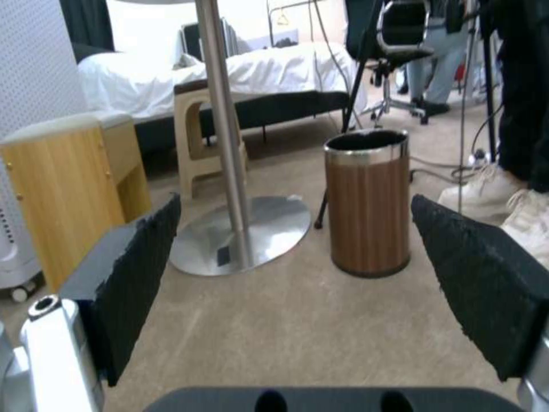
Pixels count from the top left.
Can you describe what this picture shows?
A gripper's two dark jaws frame a low view of a carpeted room with a brown bin, a round metal table base, stools, a bed with white bedding, an office chair and people's legs.

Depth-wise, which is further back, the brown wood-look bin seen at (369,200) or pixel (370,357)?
the brown wood-look bin seen at (369,200)

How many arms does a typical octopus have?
A typical octopus has eight arms.

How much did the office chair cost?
I can't tell the chair's price from a photo.

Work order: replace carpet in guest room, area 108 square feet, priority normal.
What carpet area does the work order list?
108 square feet

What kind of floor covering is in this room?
Beige carpet

